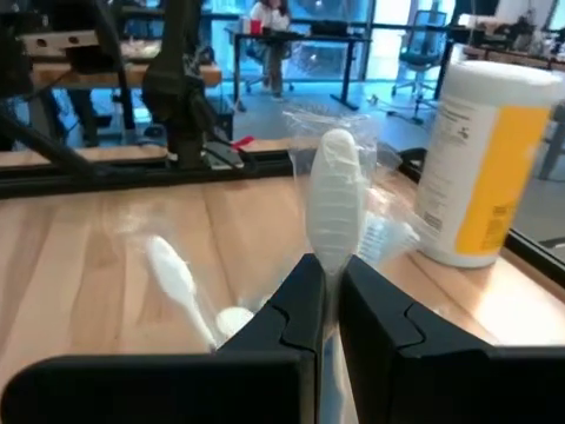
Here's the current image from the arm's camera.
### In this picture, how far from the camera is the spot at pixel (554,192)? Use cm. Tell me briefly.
The depth of the spot at pixel (554,192) is 264.6 centimetres.

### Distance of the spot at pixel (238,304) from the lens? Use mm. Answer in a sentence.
From the lens, the spot at pixel (238,304) is about 367 millimetres away.

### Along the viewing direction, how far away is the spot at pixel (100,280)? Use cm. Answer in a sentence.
In this image, the depth of the spot at pixel (100,280) is roughly 38.8 centimetres.

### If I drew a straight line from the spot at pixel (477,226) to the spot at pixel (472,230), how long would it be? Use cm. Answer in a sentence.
The segment joining the spot at pixel (477,226) and the spot at pixel (472,230) has a length of 0.6 centimetres.

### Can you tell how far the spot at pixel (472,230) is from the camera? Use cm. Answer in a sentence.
The range from the camera to the spot at pixel (472,230) is 40.6 centimetres.

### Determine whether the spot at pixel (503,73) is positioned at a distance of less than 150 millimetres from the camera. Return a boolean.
False

